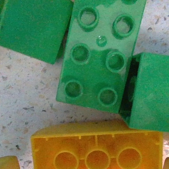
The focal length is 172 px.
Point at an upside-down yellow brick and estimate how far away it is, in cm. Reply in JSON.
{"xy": [97, 162], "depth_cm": 8.9}
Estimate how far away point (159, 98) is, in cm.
7.0
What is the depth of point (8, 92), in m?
0.101
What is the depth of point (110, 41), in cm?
7.8
